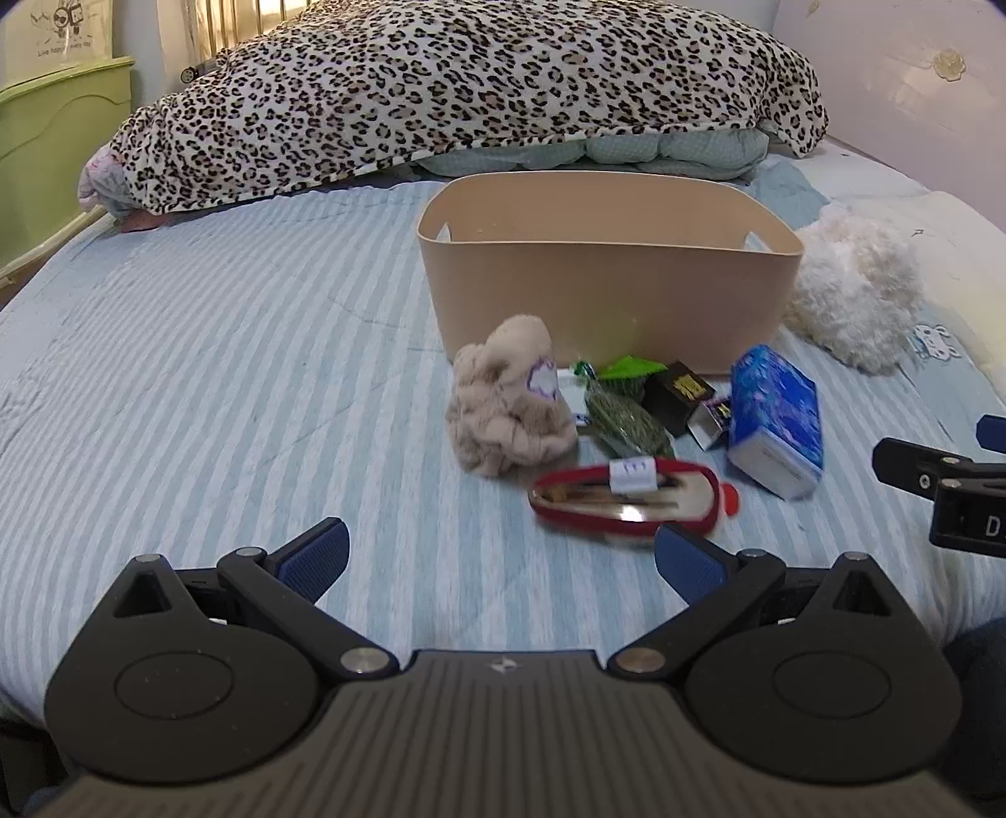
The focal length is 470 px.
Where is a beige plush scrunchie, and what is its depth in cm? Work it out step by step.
Location: (509, 403)
Edge pixels: (486, 340), (523, 468)
Size in the image = sqrt((523 - 486)**2 + (468 - 340)**2) = 133 px
Physical size ~ 7.4 cm
Depth = focal length * physical size / size in the image = 470 * 7.4 / 133 = 26.2 cm
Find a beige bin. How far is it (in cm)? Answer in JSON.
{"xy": [610, 296], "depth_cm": 30.4}
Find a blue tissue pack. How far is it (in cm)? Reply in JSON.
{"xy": [776, 418], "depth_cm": 25.9}
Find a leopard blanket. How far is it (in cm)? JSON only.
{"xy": [465, 88], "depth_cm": 62.6}
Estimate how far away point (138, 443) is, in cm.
30.7
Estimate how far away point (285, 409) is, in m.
0.338
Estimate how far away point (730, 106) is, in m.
0.631
